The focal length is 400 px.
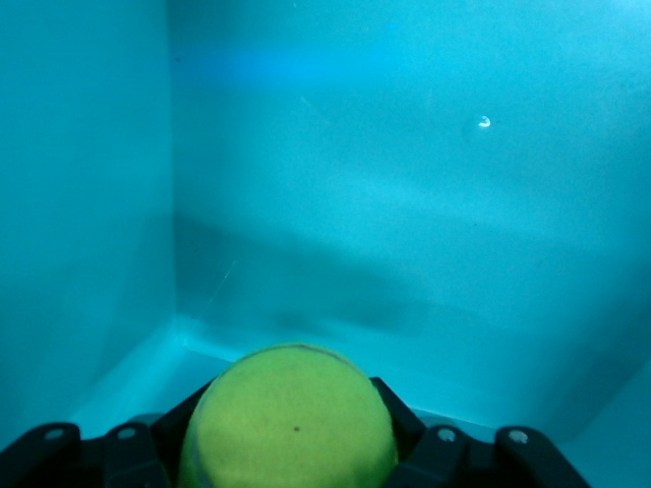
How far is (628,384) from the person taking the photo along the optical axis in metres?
0.18

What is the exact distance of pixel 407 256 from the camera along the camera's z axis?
0.558 ft

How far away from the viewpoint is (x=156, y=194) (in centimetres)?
14.9

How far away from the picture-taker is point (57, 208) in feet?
0.34

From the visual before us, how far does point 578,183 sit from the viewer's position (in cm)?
14.3

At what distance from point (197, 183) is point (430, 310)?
118mm

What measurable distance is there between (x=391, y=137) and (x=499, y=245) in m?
0.06

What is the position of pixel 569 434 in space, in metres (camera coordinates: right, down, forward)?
(0.125, 0.098, 0.203)

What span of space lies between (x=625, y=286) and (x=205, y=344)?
0.651ft

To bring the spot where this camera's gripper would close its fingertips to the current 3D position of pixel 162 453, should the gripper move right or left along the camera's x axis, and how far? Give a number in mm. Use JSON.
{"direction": "left", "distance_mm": 33}

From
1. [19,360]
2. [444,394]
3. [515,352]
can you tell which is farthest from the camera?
[444,394]

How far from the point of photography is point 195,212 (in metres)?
0.17

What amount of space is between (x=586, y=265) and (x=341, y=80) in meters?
0.12

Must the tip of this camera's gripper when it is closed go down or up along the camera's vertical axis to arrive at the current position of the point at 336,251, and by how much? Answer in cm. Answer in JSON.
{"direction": "up", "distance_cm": 5.7}

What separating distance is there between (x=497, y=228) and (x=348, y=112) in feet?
0.25

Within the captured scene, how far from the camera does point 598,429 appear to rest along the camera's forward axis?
0.19m

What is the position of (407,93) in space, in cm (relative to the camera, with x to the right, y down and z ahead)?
(2.8, -5.3, 13.7)

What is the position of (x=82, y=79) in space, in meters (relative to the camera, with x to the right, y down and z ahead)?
(-0.063, -0.043, 0.101)

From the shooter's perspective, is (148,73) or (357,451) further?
(148,73)

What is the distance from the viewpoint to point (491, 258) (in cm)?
16.5

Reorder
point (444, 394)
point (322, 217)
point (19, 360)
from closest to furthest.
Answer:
1. point (19, 360)
2. point (322, 217)
3. point (444, 394)

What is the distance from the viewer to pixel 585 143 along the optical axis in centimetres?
13.7

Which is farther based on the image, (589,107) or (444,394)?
(444,394)

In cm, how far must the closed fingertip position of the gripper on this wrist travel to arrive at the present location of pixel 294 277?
5.0

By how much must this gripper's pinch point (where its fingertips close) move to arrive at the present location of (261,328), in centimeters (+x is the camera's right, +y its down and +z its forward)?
(-2.3, -1.7, 4.0)

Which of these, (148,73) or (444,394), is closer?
(148,73)

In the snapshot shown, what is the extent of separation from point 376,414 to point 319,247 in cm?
7.7
